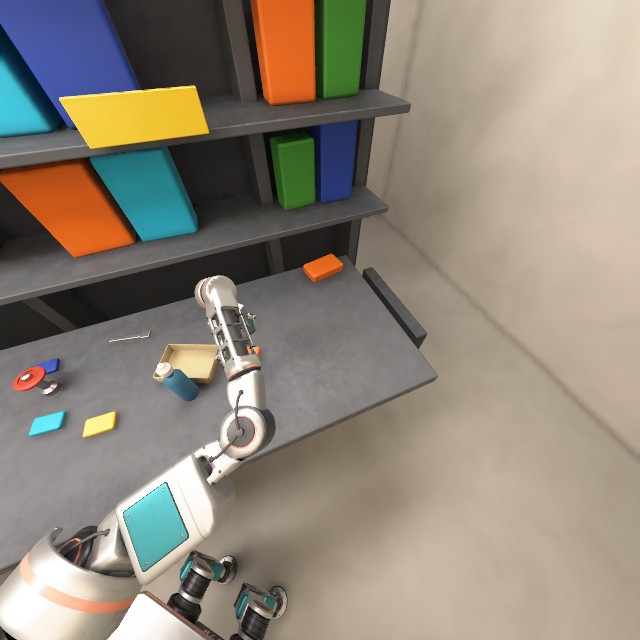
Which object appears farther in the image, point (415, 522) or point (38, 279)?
point (415, 522)

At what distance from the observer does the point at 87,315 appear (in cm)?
139.0

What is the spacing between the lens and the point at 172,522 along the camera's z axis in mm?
435

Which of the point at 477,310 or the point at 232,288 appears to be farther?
the point at 477,310

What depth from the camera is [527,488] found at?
52.69 inches

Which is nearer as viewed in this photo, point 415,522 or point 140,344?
point 140,344

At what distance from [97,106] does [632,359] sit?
7.917ft

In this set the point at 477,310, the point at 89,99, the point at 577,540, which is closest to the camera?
the point at 89,99

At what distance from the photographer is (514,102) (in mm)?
1445

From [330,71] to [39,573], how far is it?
141.2cm

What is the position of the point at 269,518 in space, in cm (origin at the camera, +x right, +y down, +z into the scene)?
(-25.8, 101.4, 126.9)

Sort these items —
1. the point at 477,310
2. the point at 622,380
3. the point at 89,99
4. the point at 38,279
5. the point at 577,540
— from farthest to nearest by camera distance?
the point at 477,310, the point at 622,380, the point at 577,540, the point at 38,279, the point at 89,99

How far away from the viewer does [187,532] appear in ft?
1.412

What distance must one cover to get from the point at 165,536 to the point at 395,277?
2.300 m

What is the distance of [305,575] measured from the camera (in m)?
1.143

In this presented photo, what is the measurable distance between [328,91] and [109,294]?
59.35 inches

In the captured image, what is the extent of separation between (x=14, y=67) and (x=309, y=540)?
1943 millimetres

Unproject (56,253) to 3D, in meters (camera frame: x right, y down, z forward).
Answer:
(-1.042, -0.263, 0.983)

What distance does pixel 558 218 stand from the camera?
4.667ft

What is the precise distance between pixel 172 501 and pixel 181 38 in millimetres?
1380

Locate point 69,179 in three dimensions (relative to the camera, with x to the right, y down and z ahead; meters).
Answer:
(-0.799, -0.448, 0.793)

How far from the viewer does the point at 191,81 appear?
0.942 metres

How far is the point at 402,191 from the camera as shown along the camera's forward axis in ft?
8.328
